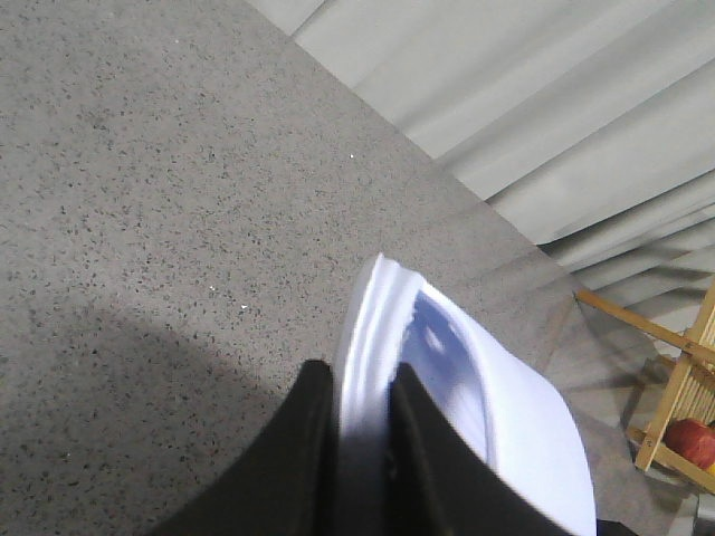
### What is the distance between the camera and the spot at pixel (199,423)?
approx. 285 mm

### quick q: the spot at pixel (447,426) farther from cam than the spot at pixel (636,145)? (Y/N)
N

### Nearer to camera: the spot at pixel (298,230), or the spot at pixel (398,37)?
the spot at pixel (298,230)

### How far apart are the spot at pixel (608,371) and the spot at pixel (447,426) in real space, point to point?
approx. 941 mm

